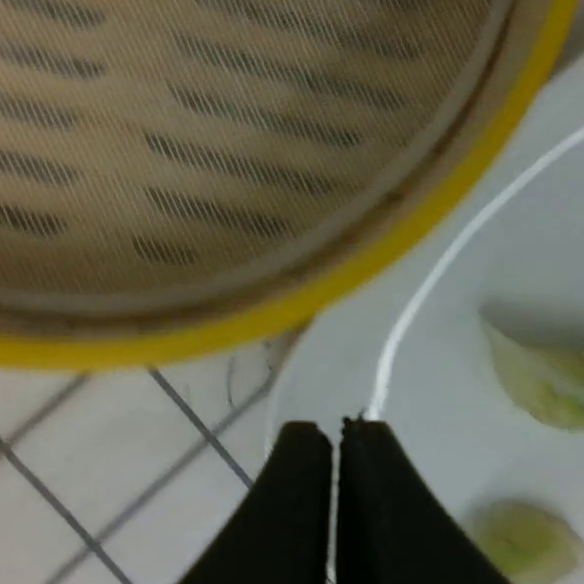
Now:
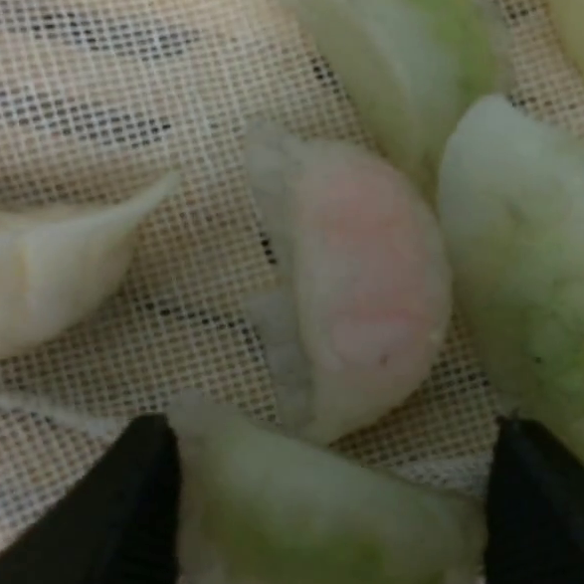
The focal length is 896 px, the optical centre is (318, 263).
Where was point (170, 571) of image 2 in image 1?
on the gripper
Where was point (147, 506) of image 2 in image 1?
on the gripper
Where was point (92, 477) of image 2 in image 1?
on the gripper
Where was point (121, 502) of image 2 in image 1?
on the gripper
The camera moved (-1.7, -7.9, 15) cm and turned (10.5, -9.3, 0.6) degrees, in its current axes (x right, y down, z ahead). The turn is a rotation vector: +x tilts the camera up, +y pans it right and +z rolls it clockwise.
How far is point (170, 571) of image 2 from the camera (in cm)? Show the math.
Same point in image 1: it moves with the camera, so can't triangulate
Depth ≈ 10.7 cm
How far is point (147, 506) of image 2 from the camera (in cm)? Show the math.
Same point in image 1: it moves with the camera, so can't triangulate
Depth ≈ 9.6 cm
